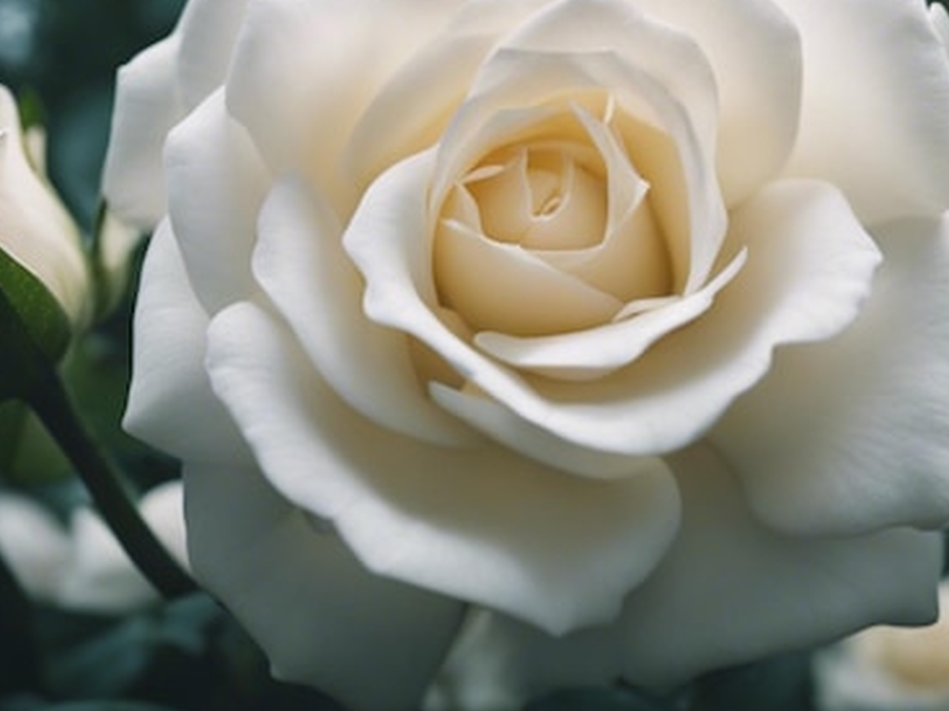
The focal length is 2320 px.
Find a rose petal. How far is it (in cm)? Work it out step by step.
Location: (676, 368)
Opposite edges: (365, 306), (857, 311)
Span in pixels = √((857 - 365)² + (311 - 306)²) = 492 px
Real span ≈ 5.2 cm
Depth = focal length · real span / span in pixels = 2320 · 5.2 / 492 = 24.5 cm
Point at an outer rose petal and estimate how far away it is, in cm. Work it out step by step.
Location: (714, 598)
Opposite edges: (440, 681), (937, 541)
Span in pixels = √((937 - 440)² + (681 - 541)²) = 516 px
Real span ≈ 5.6 cm
Depth = focal length · real span / span in pixels = 2320 · 5.6 / 516 = 25.2 cm
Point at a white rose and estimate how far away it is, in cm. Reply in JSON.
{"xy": [565, 272], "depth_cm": 25.6}
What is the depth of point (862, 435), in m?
0.246
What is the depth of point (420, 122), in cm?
26.1
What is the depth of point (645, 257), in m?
0.261
